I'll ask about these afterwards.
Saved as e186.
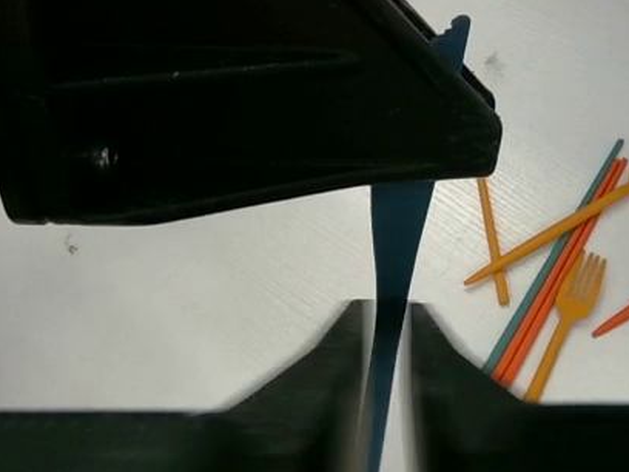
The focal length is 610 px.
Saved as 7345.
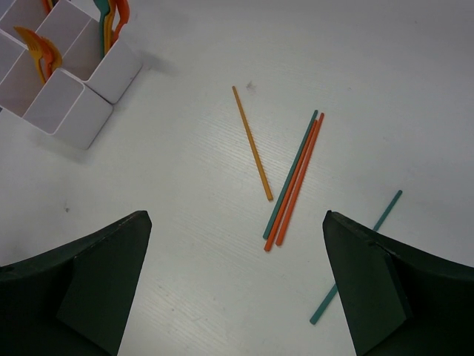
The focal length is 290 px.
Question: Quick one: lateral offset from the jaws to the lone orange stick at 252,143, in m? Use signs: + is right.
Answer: 0.023

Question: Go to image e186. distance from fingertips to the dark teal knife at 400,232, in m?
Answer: 0.022

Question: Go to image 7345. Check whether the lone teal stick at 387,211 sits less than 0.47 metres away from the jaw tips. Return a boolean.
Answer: True

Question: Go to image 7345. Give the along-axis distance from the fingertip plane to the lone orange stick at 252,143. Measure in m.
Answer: 0.223

